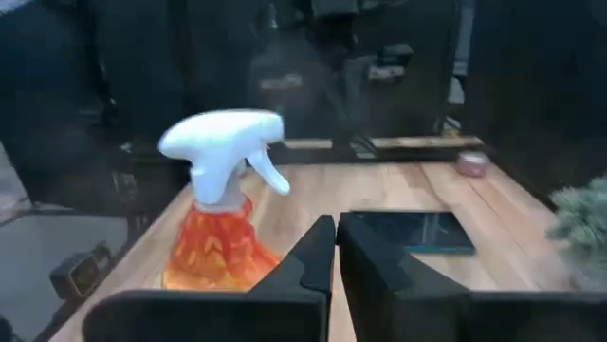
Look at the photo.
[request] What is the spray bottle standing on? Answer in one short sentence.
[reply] The spray bottle is standing on the wooden table.
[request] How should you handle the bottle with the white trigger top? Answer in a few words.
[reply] Keep upright; avoid squeezing the trigger.
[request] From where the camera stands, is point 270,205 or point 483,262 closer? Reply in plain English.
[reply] When point 270,205 and point 483,262 are compared by distance to the camera, the closer is point 483,262.
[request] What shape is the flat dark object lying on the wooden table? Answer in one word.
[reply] Rectangular
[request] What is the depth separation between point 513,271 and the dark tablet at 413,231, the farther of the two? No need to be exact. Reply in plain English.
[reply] The distance from the camera to the dark tablet at 413,231 exceeds that to point 513,271 by 82 mm.
